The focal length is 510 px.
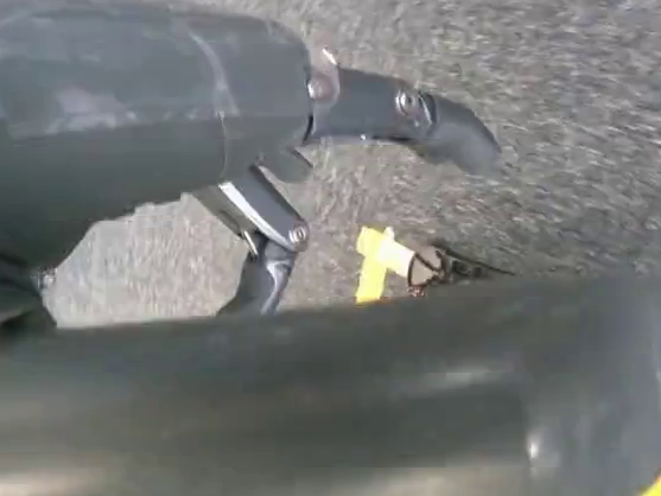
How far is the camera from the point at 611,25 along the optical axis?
43.1 centimetres

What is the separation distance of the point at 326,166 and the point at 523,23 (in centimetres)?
29.0

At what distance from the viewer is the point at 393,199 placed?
0.61 m

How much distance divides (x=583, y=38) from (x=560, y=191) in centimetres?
14.2

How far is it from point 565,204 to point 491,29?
7.54 inches

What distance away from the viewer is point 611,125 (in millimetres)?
445

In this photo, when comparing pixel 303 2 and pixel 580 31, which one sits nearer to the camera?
pixel 580 31

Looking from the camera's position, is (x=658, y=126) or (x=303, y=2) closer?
(x=658, y=126)

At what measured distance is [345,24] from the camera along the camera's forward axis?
602 mm

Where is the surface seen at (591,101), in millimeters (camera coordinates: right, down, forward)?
(243, -137, 452)

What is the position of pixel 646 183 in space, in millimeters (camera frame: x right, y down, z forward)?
(288, -60, 435)

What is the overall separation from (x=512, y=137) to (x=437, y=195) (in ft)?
0.35

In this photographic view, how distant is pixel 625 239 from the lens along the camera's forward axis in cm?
45.3

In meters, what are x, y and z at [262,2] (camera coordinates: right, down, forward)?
(-0.085, -0.316, 0.674)

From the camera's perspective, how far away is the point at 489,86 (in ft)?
1.68

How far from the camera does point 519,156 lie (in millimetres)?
504

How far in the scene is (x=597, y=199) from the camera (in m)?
0.46

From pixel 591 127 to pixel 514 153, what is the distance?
0.255ft

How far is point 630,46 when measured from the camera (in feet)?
1.39

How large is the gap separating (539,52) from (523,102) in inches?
1.88
